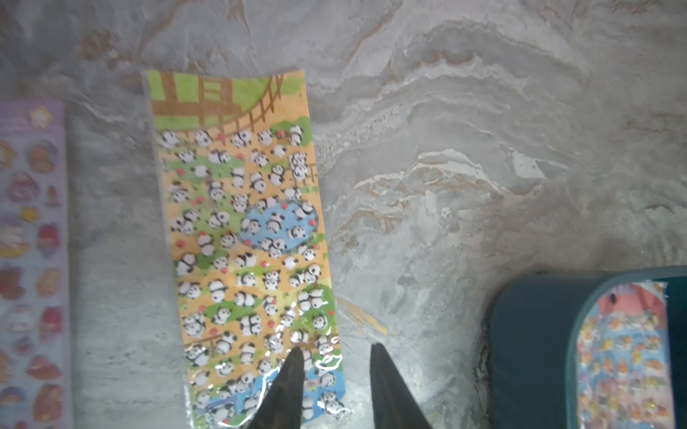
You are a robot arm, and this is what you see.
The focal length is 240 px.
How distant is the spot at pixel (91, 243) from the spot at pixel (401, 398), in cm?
18.2 centimetres
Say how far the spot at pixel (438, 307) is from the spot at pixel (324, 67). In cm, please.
18.8 centimetres
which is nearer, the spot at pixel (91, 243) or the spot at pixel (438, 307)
The spot at pixel (91, 243)
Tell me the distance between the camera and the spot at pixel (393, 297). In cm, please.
17.6 centimetres
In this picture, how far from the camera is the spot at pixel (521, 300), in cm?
16.8 centimetres
